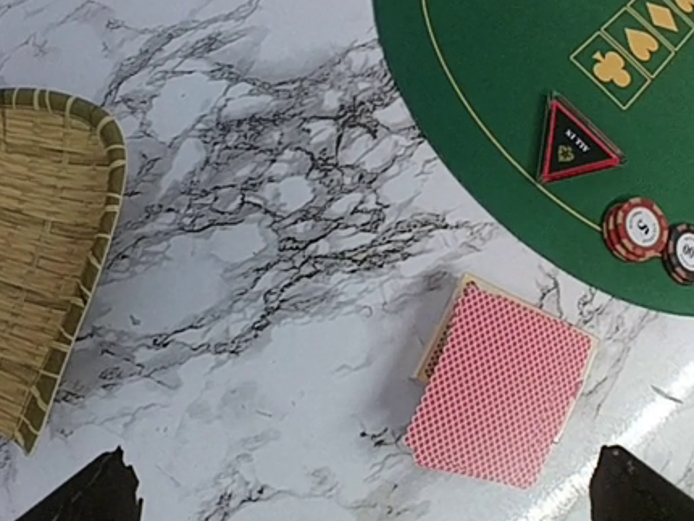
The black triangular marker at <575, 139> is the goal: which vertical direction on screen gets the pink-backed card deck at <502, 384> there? up
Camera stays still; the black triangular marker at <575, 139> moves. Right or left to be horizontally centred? left
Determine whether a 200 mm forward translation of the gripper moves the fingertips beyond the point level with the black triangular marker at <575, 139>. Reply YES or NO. NO
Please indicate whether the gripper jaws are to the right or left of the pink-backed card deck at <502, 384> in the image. left
